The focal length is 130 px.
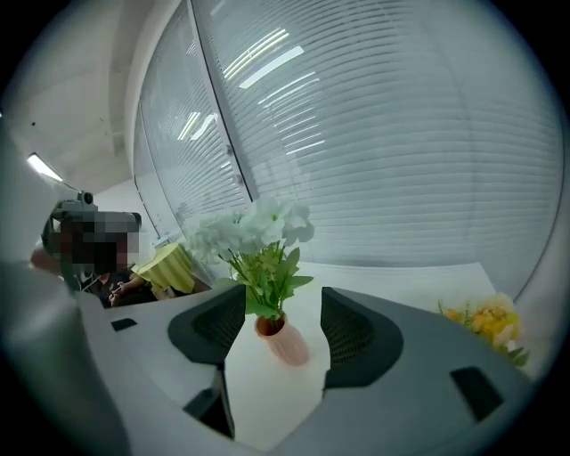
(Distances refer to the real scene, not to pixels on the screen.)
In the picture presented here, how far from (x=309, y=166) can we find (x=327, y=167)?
0.046m

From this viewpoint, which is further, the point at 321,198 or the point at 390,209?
the point at 321,198

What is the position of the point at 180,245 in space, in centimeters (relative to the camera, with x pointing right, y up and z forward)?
(-134.5, -29.2, 150.0)

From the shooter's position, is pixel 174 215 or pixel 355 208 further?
pixel 174 215

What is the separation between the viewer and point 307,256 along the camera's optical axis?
18.39 inches

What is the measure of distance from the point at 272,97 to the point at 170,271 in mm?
1756

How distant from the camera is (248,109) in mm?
320

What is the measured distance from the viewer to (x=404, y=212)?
0.820 feet

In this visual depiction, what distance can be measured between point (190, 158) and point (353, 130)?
2.307ft

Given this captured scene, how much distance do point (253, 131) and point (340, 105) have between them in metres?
0.247

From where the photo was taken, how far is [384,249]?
312 mm

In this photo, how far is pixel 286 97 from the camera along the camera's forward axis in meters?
0.261

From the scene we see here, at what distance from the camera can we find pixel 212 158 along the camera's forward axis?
470 millimetres

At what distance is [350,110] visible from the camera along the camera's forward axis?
8.53 inches

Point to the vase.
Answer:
(283, 340)

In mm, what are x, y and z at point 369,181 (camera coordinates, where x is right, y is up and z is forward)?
(193, 94, 268)

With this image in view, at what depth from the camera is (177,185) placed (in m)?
0.763

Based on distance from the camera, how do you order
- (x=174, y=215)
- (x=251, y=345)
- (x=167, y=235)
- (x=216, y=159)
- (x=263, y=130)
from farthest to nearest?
1. (x=167, y=235)
2. (x=174, y=215)
3. (x=216, y=159)
4. (x=263, y=130)
5. (x=251, y=345)
